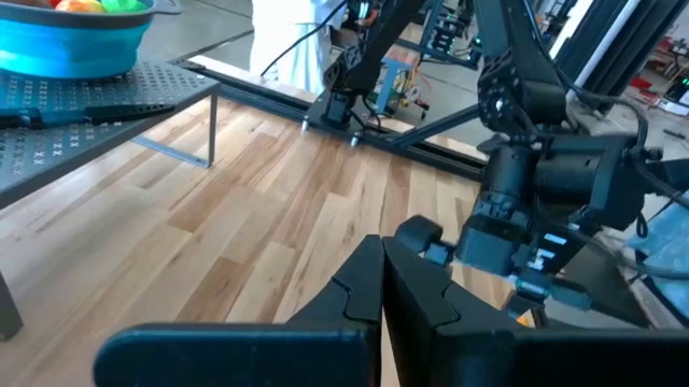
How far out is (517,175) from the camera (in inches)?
12.70

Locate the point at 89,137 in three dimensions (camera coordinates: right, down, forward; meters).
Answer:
(-0.226, -0.052, 0.303)

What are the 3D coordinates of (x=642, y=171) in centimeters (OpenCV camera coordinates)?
(22.9, -1.9, 26.7)

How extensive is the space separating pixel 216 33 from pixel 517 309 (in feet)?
13.751

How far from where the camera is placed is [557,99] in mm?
343

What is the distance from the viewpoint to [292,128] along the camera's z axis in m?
0.705

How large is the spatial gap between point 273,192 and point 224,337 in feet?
1.644

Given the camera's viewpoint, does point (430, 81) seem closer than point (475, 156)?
No

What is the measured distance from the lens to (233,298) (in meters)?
0.368

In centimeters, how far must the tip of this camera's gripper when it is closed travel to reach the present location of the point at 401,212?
47.0

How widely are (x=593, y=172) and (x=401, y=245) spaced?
25.7 centimetres

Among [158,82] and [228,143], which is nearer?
[158,82]

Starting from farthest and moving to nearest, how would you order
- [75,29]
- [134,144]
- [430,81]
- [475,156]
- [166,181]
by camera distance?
[430,81] > [475,156] > [134,144] > [166,181] > [75,29]

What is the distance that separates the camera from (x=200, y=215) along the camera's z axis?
0.449 meters

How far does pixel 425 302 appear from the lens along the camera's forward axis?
0.065m

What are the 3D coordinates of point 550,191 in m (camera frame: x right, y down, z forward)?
(0.179, -0.004, 0.304)

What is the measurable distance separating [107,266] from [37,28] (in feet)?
0.744

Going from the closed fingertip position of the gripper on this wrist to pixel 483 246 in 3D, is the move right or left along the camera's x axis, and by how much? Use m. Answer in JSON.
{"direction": "right", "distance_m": 0.111}

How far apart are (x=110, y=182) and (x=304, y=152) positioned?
1.007 ft

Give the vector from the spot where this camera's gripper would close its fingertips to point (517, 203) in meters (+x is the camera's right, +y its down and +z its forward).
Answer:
(0.148, -0.012, 0.211)

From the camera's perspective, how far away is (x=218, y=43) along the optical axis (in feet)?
11.548

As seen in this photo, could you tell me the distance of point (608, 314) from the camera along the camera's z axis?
1742 millimetres

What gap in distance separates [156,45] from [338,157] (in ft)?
10.532

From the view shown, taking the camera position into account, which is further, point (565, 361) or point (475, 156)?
point (475, 156)

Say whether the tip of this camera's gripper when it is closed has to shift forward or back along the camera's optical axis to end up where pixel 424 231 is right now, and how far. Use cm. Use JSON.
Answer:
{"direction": "forward", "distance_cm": 25.7}

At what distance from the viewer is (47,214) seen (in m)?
0.389

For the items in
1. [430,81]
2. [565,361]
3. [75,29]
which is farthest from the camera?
[430,81]
